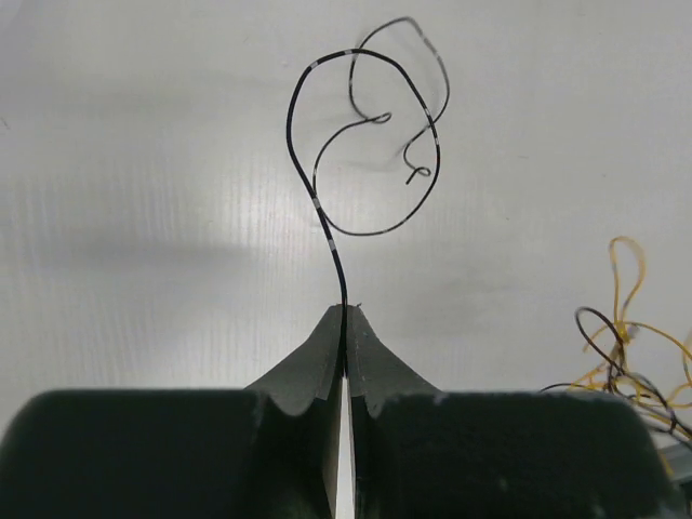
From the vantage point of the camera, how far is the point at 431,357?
290mm

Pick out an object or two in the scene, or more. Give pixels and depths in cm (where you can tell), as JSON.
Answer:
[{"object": "black cable", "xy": [342, 276]}, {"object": "matt white table", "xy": [130, 162], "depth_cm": 20.6}]

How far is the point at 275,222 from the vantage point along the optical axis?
235 millimetres

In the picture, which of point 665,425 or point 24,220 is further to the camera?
point 665,425

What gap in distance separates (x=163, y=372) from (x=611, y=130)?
35.1 centimetres

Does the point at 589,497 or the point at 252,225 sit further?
the point at 252,225

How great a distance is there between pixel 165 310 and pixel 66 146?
9.0 centimetres

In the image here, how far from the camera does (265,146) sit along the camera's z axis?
8.90 inches

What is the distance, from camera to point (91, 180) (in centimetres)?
20.1

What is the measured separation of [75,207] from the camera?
0.201 m

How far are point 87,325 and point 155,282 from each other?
38 millimetres

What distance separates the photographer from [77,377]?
215 mm

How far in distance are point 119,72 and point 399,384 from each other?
198 millimetres

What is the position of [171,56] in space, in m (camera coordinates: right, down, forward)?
(-0.077, -0.103, 0.204)

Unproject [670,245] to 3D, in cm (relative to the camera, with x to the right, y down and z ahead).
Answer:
(29.8, -2.2, 36.3)

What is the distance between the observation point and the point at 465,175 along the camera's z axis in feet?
0.897

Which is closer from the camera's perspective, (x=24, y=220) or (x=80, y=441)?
(x=80, y=441)

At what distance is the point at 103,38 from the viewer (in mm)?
194
